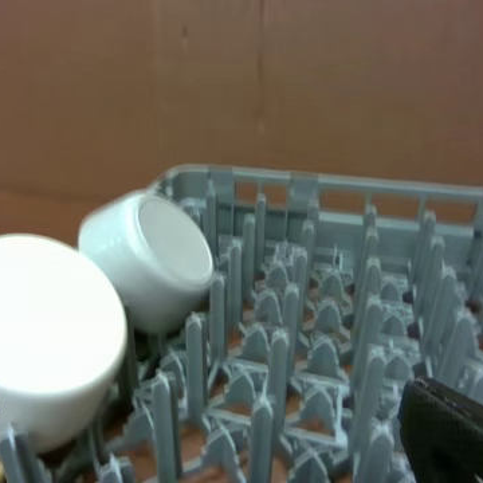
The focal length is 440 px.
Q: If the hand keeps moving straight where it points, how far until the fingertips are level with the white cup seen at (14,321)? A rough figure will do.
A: approximately 4 inches
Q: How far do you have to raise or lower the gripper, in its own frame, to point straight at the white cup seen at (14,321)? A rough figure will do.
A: down by 2 inches
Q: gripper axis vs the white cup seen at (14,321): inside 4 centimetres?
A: no
